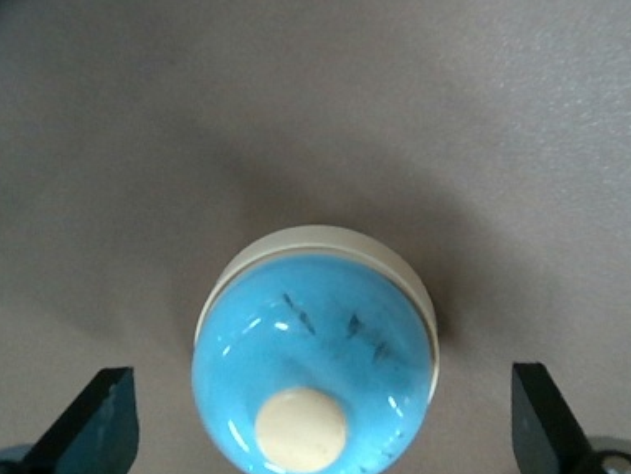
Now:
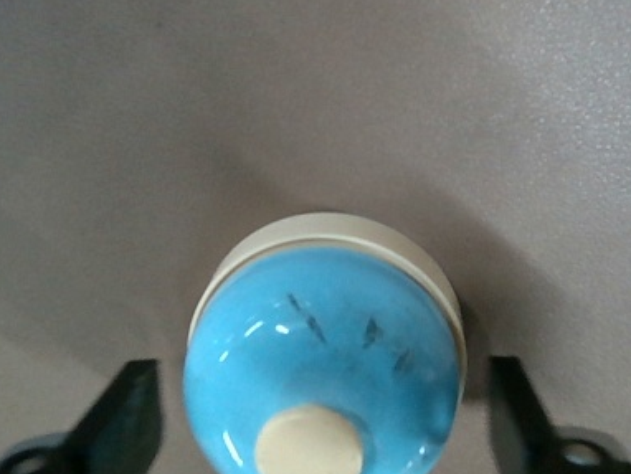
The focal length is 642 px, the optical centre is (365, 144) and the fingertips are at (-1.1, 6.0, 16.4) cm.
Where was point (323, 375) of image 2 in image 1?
[313, 362]
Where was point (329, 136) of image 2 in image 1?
[319, 157]
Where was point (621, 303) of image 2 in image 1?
[574, 303]
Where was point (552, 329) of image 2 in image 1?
[513, 324]
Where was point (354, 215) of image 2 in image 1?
[340, 227]
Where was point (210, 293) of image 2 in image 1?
[216, 293]
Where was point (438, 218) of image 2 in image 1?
[415, 225]
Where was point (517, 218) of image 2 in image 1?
[482, 228]
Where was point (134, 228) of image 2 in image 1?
[148, 237]
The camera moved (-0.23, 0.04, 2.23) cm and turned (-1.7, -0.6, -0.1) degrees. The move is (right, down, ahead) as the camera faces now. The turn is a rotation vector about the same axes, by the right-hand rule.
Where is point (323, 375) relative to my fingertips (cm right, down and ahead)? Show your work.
In image 1: (313, 362)
Lens distortion: small
Without the rotation = (313, 362) rotated by (1.7, 0.6, 0.1) degrees = (320, 341)
Parallax in y = 341 - 375 = -34 px
Pixels from centre = 341 - 144 = 197 px
Depth = (focal length · move down - pixels from centre · move ahead) / parallax = (642 · 0.04 - 197 · 2.23) / (-34) = (25.68 - 439.31) / (-34) = -413.63 / (-34) = 12.2 cm
Right of the camera = (x - centre x) · depth / focal length = (323 - 365) · 12.2 / 642 = -0.8 cm
Down from the camera = (y - centre y) · depth / focal length = (375 - 144) · 12.2 / 642 = 4.4 cm
Offset = (right, down, depth) - fingertips = (-0.8, 4.4, 12.2) - (-1.1, 6.0, 16.4) = (0.3, -1.6, -4.2) cm
Between the fingers? no
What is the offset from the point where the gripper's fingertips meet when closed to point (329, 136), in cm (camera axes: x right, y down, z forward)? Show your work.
In image 1: (319, 157)
Lens distortion: small
Without the rotation = (319, 157) rotated by (1.7, 0.6, 0.1) degrees = (326, 138)
Parallax in x = 326 - 329 = -3 px, too small to triangulate
Depth by eye ≈ 14.5 cm
Right of the camera = (x - centre x) · depth / focal length = (329 - 365) · 14.5 / 642 = -0.8 cm
Down from the camera = (y - centre y) · depth / focal length = (136 - 144) · 14.5 / 642 = -0.2 cm
Offset = (right, down, depth) - fingertips = (-0.8, -0.2, 14.5) - (-1.1, 6.0, 16.4) = (0.3, -6.2, -1.9) cm
Between the fingers? no
